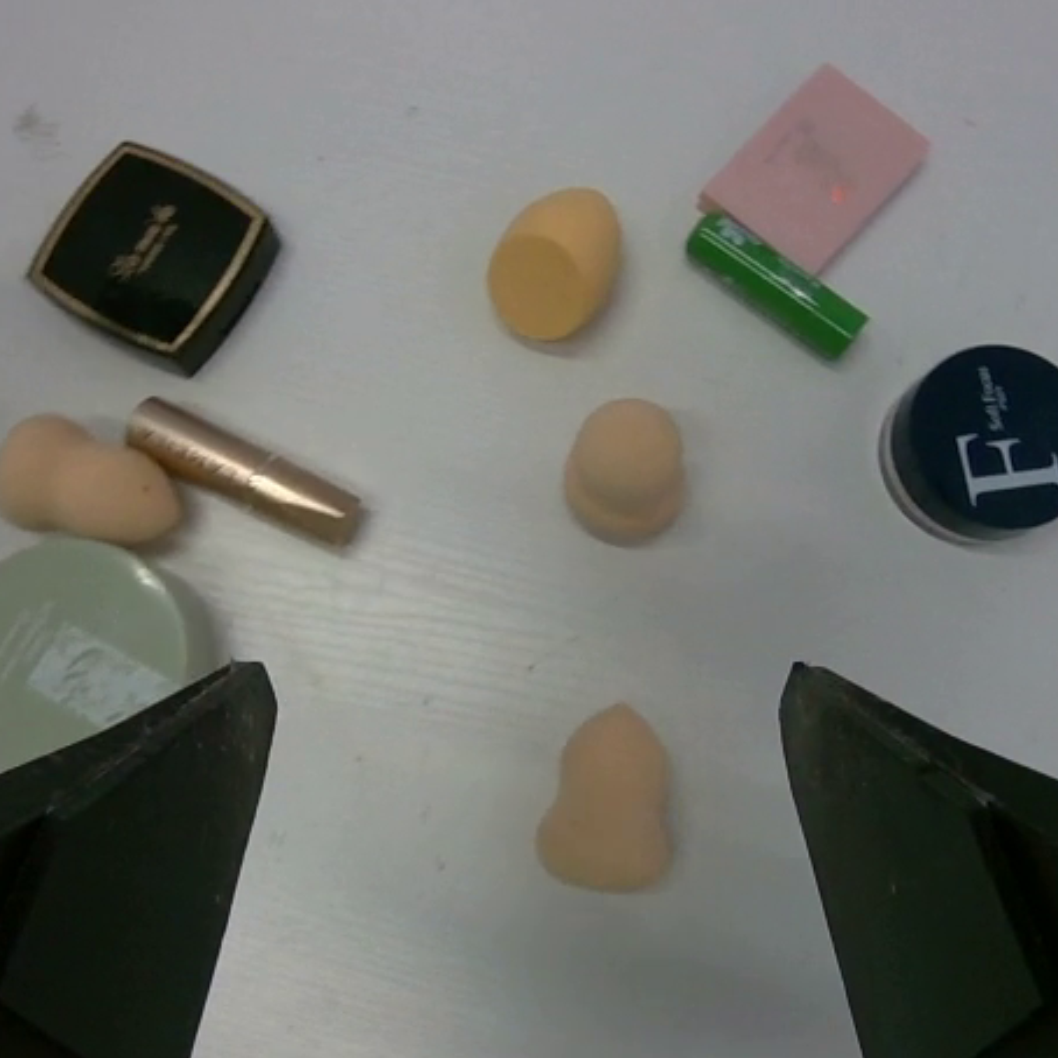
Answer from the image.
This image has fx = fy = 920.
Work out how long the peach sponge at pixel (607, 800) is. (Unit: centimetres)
roughly 5 cm
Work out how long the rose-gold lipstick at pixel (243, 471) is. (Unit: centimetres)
roughly 8 cm
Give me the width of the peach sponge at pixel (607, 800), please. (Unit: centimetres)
roughly 3 cm
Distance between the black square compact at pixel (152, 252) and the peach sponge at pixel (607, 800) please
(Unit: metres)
roughly 0.23 m
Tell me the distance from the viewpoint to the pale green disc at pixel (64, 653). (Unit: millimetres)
roughly 274 mm
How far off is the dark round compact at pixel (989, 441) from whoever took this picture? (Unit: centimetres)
roughly 29 cm
